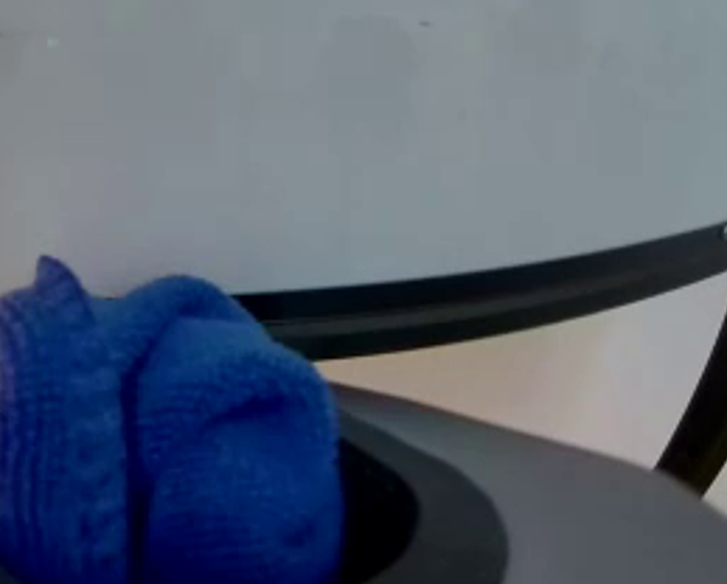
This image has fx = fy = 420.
- Find a black frame bar. Give the pixel, then the depth in centimeters.
- 478,293, 15.5 cm
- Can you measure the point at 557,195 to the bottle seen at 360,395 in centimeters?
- I don't see the bottle anywhere in the frame.
- Tell me the distance from the viewpoint to the point at 495,186. Give it in centimeters.
- Roughly 13.5 cm from the viewpoint.
